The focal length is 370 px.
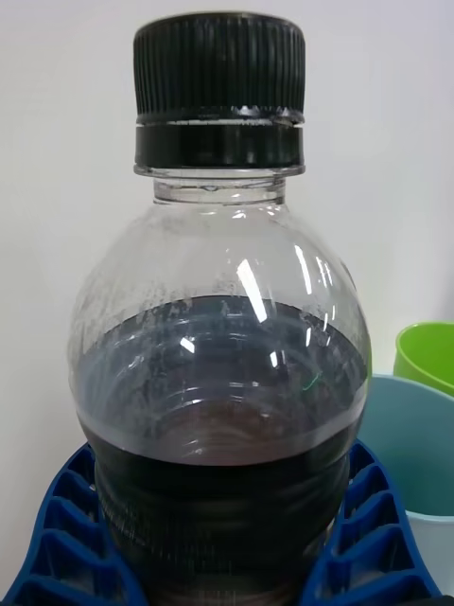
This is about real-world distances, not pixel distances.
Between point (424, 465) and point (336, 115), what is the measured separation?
36.1 cm

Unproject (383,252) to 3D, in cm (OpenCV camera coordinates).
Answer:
(19.9, -6.6, 46.7)

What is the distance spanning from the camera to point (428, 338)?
494 millimetres

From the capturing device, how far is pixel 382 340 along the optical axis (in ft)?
1.74

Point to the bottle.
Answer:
(219,380)

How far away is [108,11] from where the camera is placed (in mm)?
233

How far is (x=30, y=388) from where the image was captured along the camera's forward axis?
276mm

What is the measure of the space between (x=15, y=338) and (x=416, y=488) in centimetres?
40.9

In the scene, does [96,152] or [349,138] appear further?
[349,138]

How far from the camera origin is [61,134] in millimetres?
240

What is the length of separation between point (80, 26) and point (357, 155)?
276 millimetres

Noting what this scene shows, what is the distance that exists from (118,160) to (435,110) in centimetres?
38.7

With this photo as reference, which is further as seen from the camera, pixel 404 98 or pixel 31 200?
pixel 404 98

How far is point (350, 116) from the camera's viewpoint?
36.0cm

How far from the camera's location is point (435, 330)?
0.49 metres

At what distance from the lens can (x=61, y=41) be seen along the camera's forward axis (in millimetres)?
227

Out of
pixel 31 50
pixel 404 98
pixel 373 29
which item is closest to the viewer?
pixel 31 50

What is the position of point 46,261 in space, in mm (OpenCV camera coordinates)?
(-124, -30, 258)
